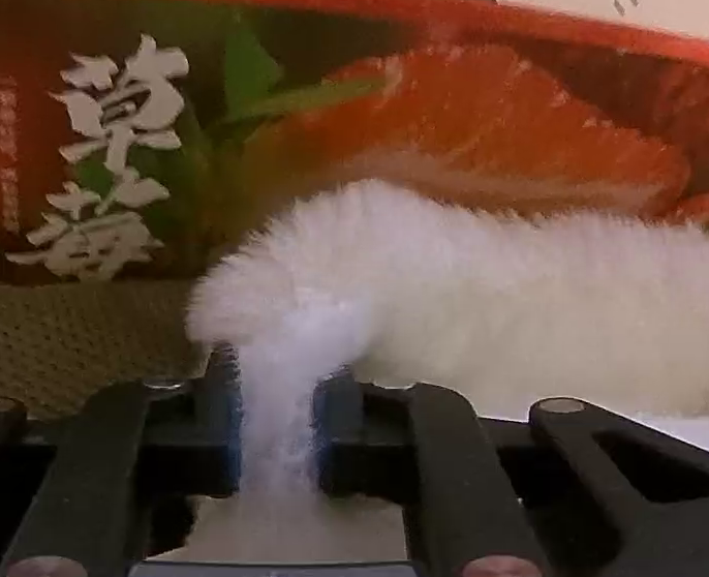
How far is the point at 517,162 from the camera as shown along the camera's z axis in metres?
0.209

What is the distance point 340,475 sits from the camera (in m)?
0.101

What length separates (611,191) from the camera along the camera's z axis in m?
0.235

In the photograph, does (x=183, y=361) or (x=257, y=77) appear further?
(x=183, y=361)

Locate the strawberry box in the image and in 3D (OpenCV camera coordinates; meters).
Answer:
[288, 107], at (-0.015, -0.041, 0.170)

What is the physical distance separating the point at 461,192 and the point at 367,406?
118 millimetres

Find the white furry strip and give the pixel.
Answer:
[547,304]

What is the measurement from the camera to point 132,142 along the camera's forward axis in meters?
0.168

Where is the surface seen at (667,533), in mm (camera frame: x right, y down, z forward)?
(31, 25, 69)

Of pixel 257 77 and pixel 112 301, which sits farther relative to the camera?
pixel 112 301

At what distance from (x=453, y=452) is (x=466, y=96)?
11.4 cm

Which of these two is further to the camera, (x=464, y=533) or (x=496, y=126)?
(x=496, y=126)

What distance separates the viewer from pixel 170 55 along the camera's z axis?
0.491ft

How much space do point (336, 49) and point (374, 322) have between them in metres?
0.058

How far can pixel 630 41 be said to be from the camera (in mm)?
179

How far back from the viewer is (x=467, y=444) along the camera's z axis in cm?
9.0

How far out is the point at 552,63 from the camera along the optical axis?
178 millimetres

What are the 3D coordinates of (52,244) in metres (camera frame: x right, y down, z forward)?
(-0.079, -0.010, 0.193)

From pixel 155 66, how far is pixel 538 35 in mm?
88
